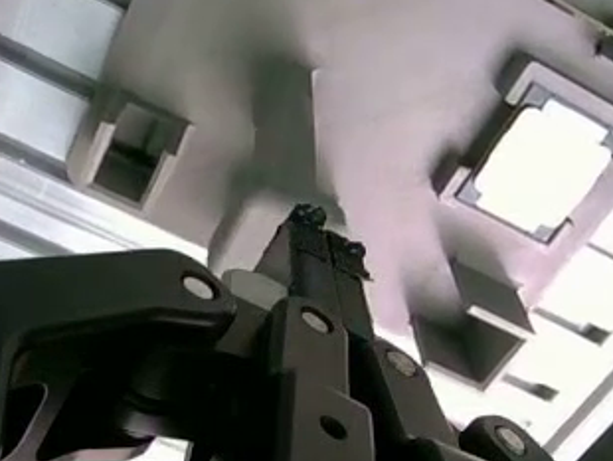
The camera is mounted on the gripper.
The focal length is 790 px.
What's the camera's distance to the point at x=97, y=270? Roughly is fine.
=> About 0.10m.
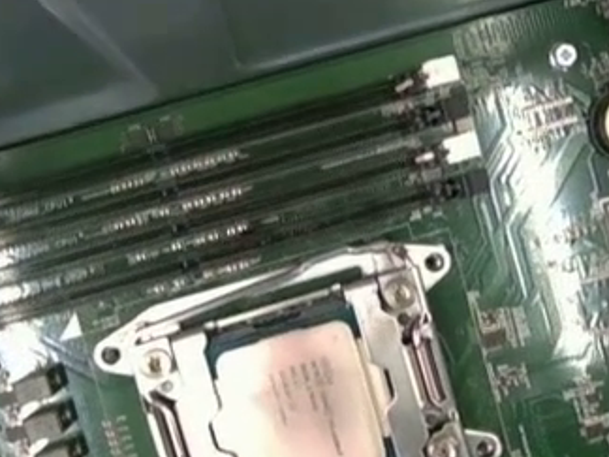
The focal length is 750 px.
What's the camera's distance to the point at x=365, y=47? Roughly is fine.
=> About 0.21m.
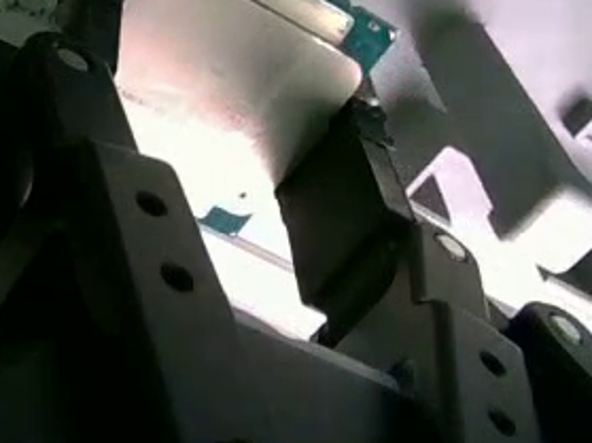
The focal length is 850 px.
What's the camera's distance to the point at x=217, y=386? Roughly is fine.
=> About 0.07m.
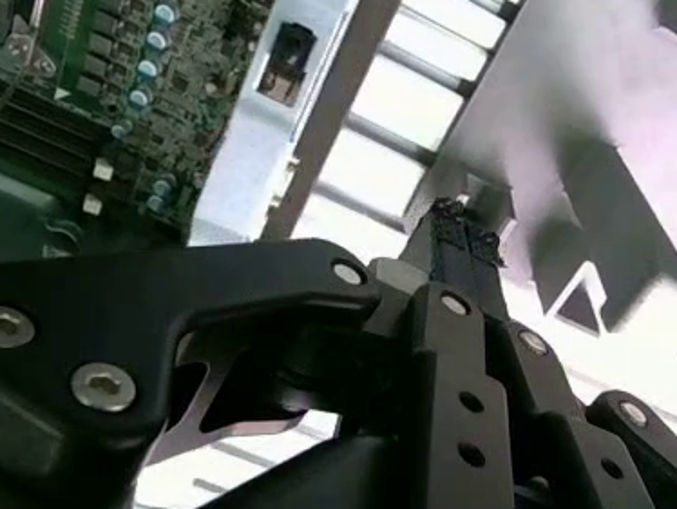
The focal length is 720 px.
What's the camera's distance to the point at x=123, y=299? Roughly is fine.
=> About 0.09m.
